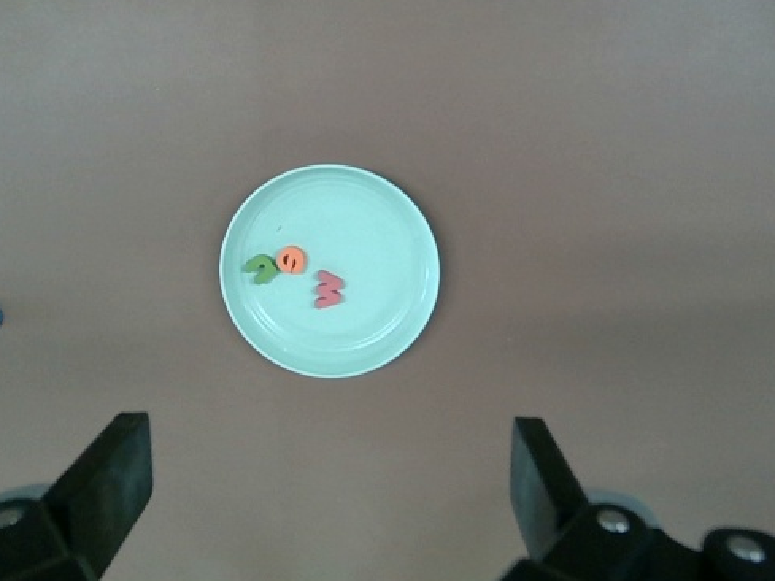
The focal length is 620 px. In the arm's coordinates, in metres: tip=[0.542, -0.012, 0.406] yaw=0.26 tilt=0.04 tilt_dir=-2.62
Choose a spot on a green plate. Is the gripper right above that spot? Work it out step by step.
Green plate: pixel (374, 229)
Spot straight below the gripper: (377, 217)
Offset right in the image ≈ -0.003 m
Offset up in the image ≈ -0.012 m
Image right, in the arm's axes = (cos(yaw), sin(yaw)) = (cos(0.26), sin(0.26)) = (0.966, 0.257)
Image up, in the arm's axes = (-sin(yaw), cos(yaw)) = (-0.257, 0.966)
Move = offset right · image right + offset up · image up = -0.003 · (0.966, 0.257) + (-0.012) · (-0.257, 0.966) = (0.000, -0.012) m
New position = tip + move = (0.542, -0.012) + (0.000, -0.012) = (0.542, -0.024) m
Length of the move = √(0.000² + (-0.012)²) = 0.012 m
Lined up (within 0.02 m)? 0.012 < 0.02, so yes
